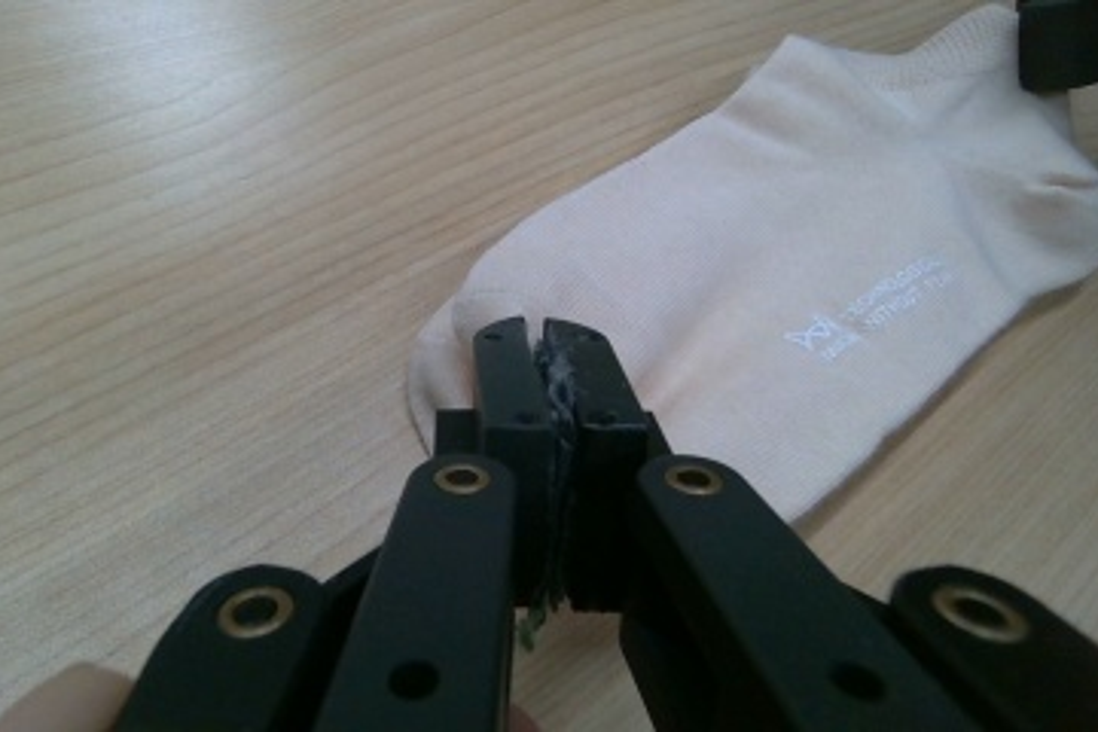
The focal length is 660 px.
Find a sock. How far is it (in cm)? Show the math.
Location: (800, 257)
Edge pixels: (662, 144), (874, 450)
Size in pixels = √((874 − 662)² + (450 − 144)²) = 372 px
Physical size ≈ 8.5 cm
Depth = focal length × physical size / size in pixels = 660 × 8.5 / 372 = 15.1 cm
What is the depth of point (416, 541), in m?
0.064
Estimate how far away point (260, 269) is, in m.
0.142
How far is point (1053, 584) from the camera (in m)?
0.130
